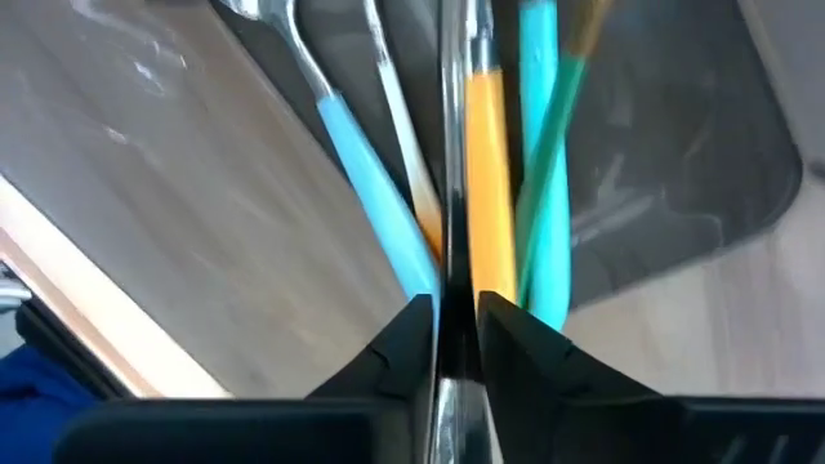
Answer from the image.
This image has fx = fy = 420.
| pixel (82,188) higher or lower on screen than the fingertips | higher |
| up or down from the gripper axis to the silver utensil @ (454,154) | up |
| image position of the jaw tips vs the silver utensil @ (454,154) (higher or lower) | lower |
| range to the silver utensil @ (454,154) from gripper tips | 4.3cm |
